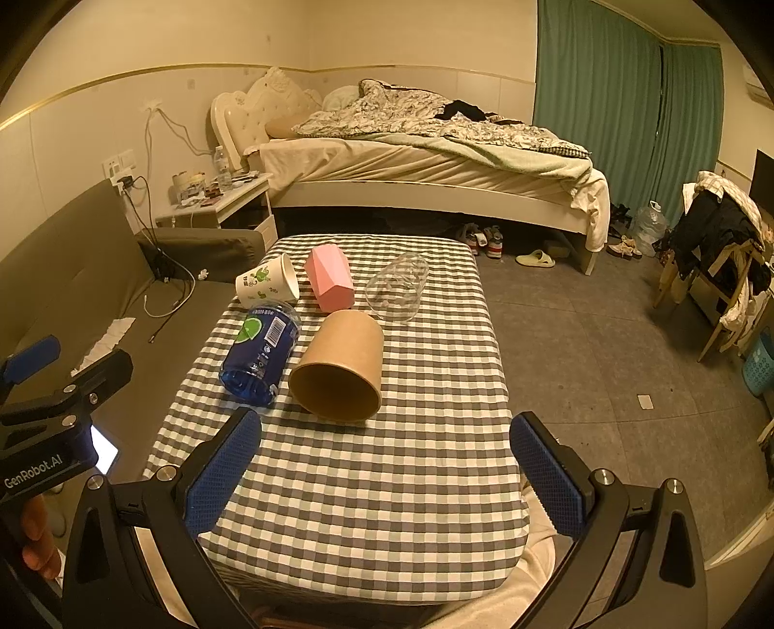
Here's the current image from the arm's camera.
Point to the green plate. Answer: Green plate not found
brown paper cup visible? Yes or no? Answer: Yes
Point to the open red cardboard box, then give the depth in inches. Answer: Not in this picture
